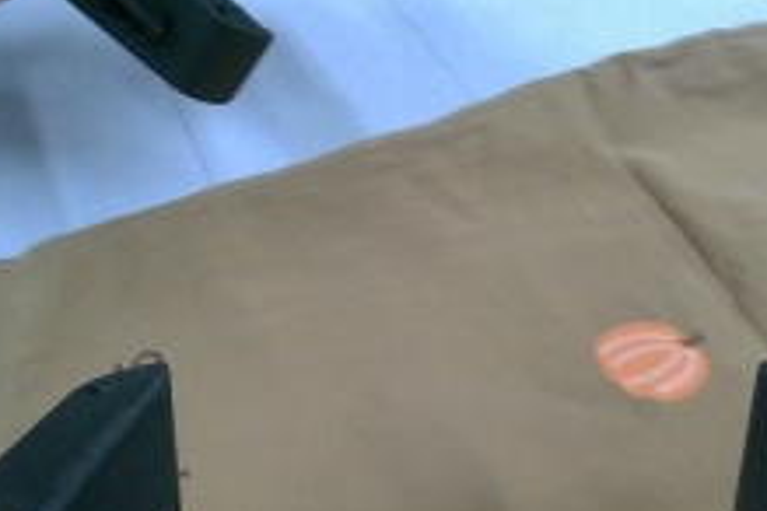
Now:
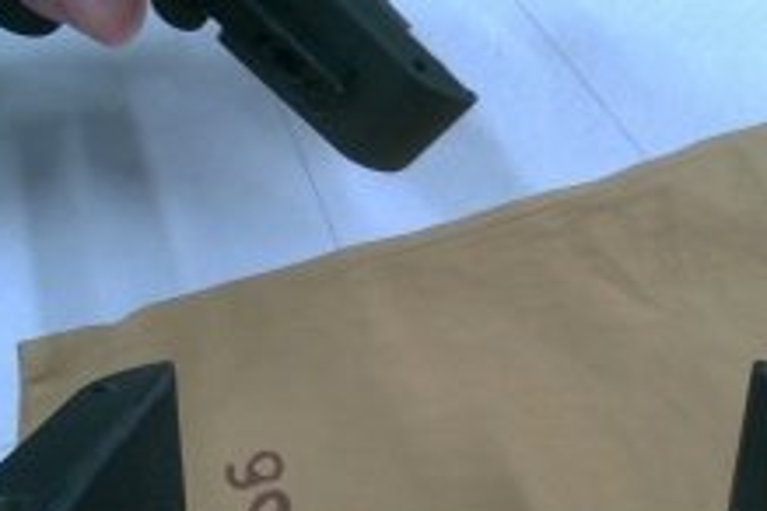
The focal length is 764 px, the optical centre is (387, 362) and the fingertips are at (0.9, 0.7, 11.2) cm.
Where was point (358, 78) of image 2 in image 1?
[176, 22]
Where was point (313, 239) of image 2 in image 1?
[189, 182]
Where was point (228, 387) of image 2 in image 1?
[116, 305]
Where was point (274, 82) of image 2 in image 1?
[110, 28]
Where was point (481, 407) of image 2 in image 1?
[333, 311]
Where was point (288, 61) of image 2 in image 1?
[118, 10]
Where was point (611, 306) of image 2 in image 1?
[442, 223]
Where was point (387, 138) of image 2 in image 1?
[209, 73]
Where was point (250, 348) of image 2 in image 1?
[135, 272]
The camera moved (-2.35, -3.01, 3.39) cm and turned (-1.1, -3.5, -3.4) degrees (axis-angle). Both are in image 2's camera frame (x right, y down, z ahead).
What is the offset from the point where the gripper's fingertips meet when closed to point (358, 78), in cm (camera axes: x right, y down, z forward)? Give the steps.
Match in image 1: (176, 22)
Lens distortion: small
Without the rotation = (176, 22) rotated by (1.1, 3.5, 3.4) degrees = (245, -1)
Disparity in x = 245 - 358 = -113 px
Pixels from centre = 245 - 387 = -142 px
Depth = (focal length * move right - pixels from centre * move ahead) / disparity = (764 * (-2.35) - (-142) * 3.39) / (-113) = (-1795.4 - (-481.38)) / (-113) = -1314.02 / (-113) = 11.6 cm
Right of the camera = (x - centre x) * depth / focal length = (358 - 387) * 11.6 / 764 = -0.4 cm
Down from the camera = (y - centre y) * depth / focal length = (78 - 362) * 11.6 / 764 = -4.3 cm
From the fingertips = (right, down, depth) - fingertips = (-0.4, -4.3, 11.6) - (0.9, 0.7, 11.2) = (-1.3, -5.0, 0.4) cm
Is that point where the fingertips would close? no
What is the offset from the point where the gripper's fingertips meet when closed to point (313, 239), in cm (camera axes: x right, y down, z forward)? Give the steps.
Match in image 1: (189, 182)
Lens distortion: small
Without the rotation = (189, 182) rotated by (1.1, 3.5, 3.4) degrees = (249, 159)
Disparity in y = 159 - 239 = -80 px
Pixels from centre = 159 - 362 = -203 px
Depth = (focal length * move down - pixels from centre * move ahead) / disparity = (764 * (-3.01) - (-203) * 3.39) / (-80) = (-2299.64 - (-688.17)) / (-80) = -1611.47 / (-80) = 20.1 cm
Right of the camera = (x - centre x) * depth / focal length = (313 - 387) * 20.1 / 764 = -1.9 cm
Down from the camera = (y - centre y) * depth / focal length = (239 - 362) * 20.1 / 764 = -3.2 cm
From the fingertips = (right, down, depth) - fingertips = (-1.9, -3.2, 20.1) - (0.9, 0.7, 11.2) = (-2.8, -3.9, 8.9) cm
Is that point where the fingertips would close? no
